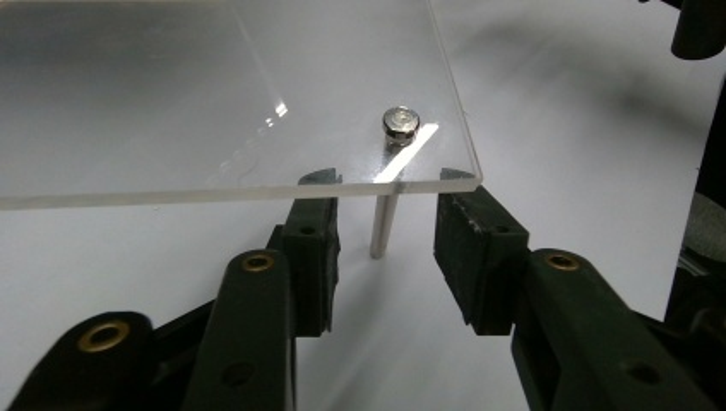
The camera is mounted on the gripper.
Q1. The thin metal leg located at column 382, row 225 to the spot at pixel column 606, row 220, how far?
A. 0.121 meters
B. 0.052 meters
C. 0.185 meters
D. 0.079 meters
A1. A

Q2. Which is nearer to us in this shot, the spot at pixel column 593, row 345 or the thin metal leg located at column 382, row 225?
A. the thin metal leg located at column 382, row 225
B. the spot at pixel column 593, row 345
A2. B

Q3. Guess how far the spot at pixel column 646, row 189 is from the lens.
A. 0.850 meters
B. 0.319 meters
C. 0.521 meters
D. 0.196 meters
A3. D

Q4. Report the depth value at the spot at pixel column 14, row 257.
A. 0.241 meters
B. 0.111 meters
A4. B

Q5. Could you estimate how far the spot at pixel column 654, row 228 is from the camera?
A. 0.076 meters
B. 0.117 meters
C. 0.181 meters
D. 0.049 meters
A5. C

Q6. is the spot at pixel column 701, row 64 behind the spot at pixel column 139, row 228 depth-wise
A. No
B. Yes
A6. B

